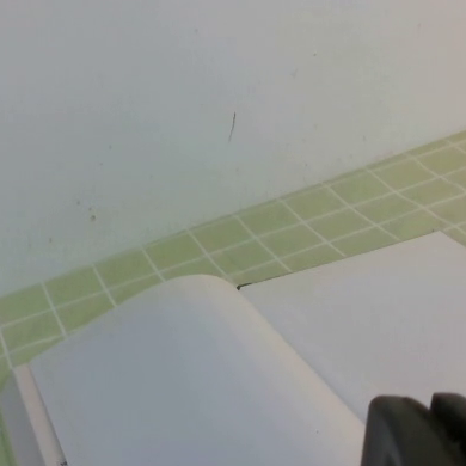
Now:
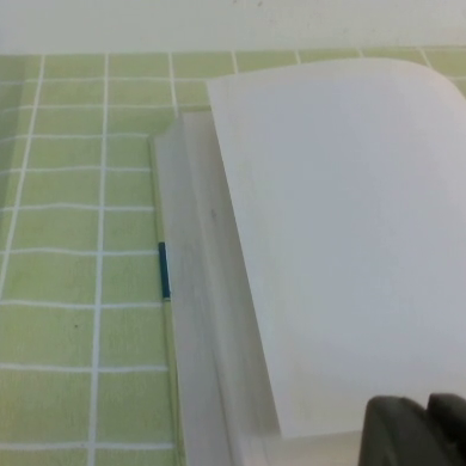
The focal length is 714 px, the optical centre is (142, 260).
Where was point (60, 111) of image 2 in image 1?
out of view
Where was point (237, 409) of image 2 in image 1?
out of view
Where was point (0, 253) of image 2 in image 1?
out of view
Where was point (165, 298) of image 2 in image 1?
out of view
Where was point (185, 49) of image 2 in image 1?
[2, 293]
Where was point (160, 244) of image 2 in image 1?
out of view
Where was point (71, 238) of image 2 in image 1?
out of view
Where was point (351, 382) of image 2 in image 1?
out of view
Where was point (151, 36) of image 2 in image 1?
out of view
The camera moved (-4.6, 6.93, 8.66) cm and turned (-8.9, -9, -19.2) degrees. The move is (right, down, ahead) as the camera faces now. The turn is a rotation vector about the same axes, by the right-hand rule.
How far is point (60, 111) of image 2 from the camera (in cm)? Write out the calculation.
In image 1: out of view, so can't triangulate
Depth ≈ 49.2 cm
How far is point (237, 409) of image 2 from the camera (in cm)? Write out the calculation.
In image 1: out of view, so can't triangulate
Depth ≈ 27.6 cm
